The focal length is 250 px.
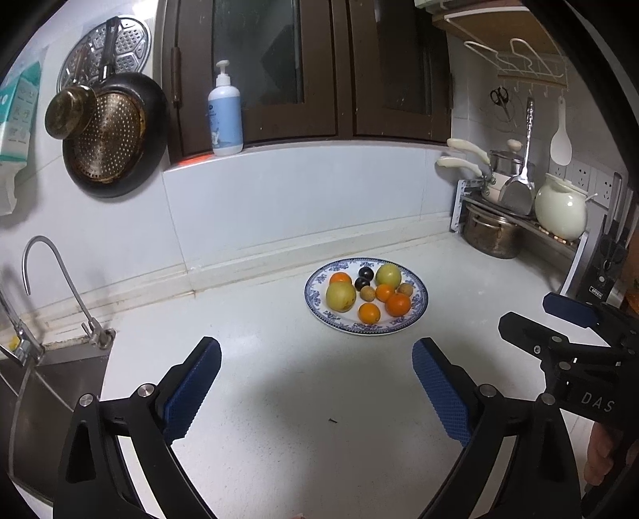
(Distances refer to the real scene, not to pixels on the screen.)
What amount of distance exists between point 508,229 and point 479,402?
61.0cm

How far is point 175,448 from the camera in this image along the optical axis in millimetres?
193

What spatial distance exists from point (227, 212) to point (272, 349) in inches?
10.13

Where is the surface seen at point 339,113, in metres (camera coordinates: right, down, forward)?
(0.052, -0.349, 0.460)

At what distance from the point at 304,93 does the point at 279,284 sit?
1.327 feet

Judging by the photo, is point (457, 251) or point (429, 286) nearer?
point (429, 286)

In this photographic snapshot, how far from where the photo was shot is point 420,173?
539 millimetres

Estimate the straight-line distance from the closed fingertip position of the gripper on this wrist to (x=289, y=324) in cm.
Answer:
25.5

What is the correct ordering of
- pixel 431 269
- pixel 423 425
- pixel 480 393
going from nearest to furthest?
pixel 480 393
pixel 423 425
pixel 431 269

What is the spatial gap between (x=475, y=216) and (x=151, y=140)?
723 millimetres

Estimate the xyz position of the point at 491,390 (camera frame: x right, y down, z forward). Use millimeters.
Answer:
(63, 43, 63)

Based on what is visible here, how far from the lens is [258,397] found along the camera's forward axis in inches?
10.51

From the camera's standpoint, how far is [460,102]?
49.5cm

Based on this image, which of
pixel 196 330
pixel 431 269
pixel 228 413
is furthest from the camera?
pixel 431 269

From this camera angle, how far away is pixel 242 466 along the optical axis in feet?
0.61

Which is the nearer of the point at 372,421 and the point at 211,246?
the point at 372,421

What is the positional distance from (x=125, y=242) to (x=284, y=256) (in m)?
0.33

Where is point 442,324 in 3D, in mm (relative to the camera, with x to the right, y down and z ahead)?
(205, 87, 352)

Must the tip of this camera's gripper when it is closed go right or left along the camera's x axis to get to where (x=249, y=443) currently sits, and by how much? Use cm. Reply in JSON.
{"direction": "left", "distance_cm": 7.3}

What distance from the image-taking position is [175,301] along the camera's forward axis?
1.416ft

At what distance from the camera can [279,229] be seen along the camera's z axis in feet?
1.58

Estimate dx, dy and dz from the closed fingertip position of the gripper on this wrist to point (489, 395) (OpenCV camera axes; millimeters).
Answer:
(60, 9, -69)

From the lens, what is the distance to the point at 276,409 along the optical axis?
252 millimetres

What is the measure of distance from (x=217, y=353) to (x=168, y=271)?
1.344 feet

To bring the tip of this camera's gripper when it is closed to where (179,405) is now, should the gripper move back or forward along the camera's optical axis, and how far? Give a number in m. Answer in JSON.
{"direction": "back", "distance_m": 0.064}

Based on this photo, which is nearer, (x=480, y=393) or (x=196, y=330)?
(x=480, y=393)

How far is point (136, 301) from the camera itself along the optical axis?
0.41 m
